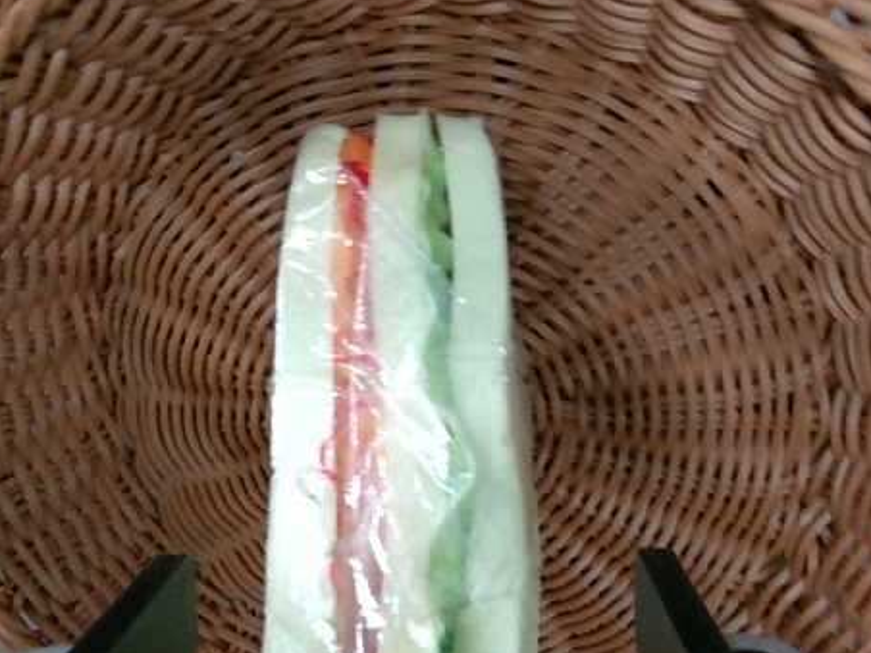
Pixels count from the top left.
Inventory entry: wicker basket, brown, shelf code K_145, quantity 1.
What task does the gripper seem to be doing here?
It seems to be either picking up a wrapped sandwich from a wicker basket or placing it there.
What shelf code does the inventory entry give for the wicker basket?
The shelf code given is K_145.
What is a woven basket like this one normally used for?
It is normally used for holding, carrying or displaying things such as food.
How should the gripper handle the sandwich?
Grip it lightly by its sides so that the soft bread isn't crushed and the filling isn't squeezed out.
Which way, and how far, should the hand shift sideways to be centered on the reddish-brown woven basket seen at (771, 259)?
right by 0.093 m
